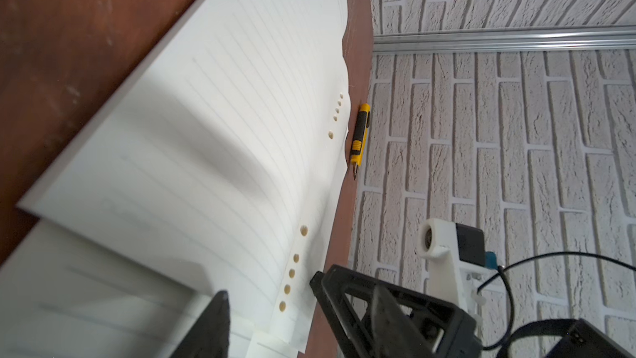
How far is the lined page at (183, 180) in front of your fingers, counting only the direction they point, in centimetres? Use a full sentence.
The fingertips would draw even with the lined page at (183, 180) after a forward move of 2.0 cm.
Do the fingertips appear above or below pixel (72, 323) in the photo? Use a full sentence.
In the photo, the fingertips are above pixel (72, 323).
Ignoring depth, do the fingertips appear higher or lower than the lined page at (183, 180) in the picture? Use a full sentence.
The fingertips are lower in the picture.
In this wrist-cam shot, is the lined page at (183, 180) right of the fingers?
No.
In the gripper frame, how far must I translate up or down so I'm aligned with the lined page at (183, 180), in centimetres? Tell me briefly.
Shift 3.1 cm up.
